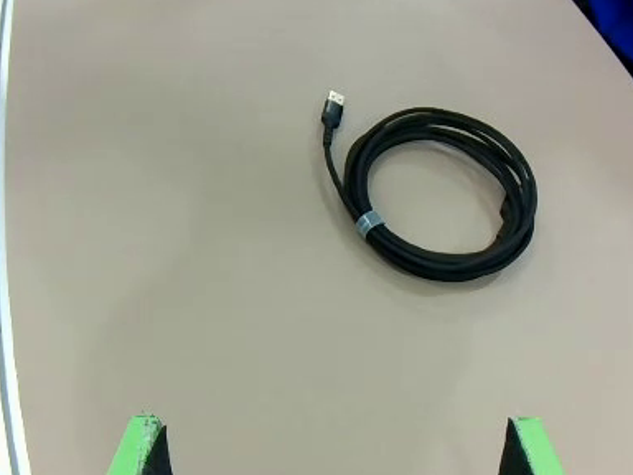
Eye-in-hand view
1. For this photo, is point <60, 109> or point <584, 152> closer to the camera?
point <60, 109>
2. Which has the larger depth value, point <403, 271> or point <475, 65>?
point <475, 65>
3. In the actual world, point <401, 73> is how far from point <243, 2> (centimeters)? Round it.
roughly 15 centimetres
4. What depth would a depth sensor at the camera report for point <243, 2> (centimeters)? Round it.
roughly 50 centimetres
